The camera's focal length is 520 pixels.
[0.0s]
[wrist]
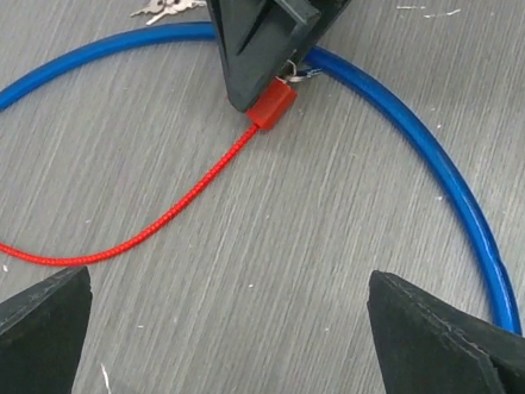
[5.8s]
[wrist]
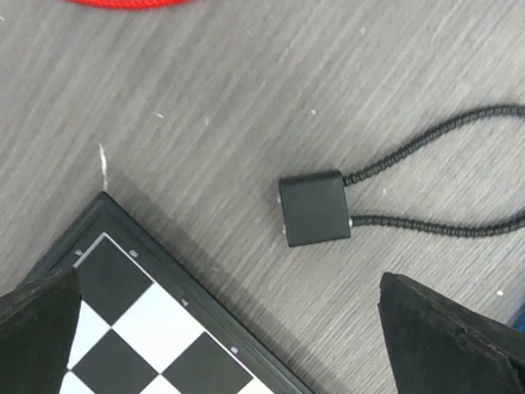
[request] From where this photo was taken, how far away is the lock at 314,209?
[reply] Approx. 24.6 cm
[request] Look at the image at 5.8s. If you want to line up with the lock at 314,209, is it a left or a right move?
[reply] Right
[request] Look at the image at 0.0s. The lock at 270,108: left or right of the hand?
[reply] Right
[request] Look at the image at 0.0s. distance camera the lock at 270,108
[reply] Approx. 32.6 cm
